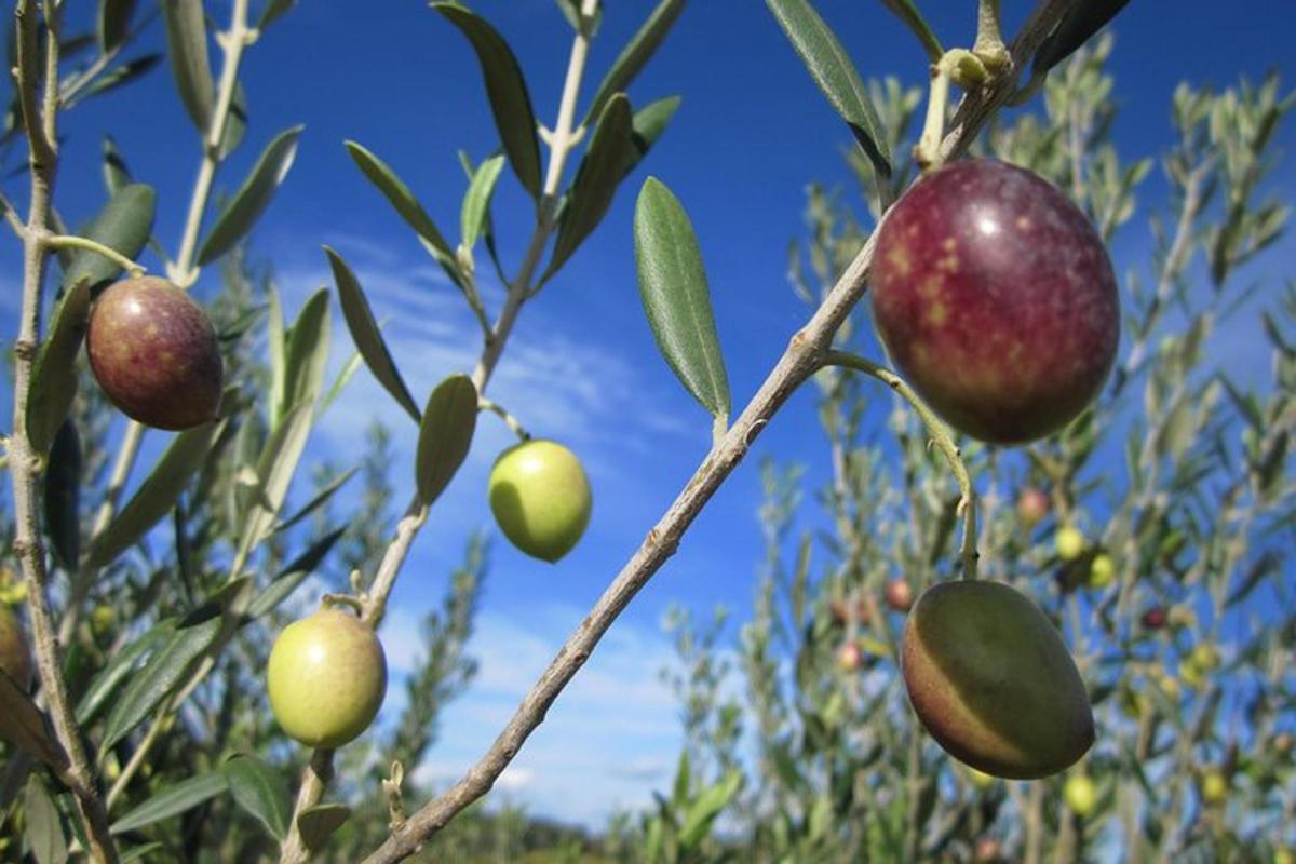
the green olive at <326, 679>_width: 2cm.
the green olive at <326, 679> camera range: 25cm.
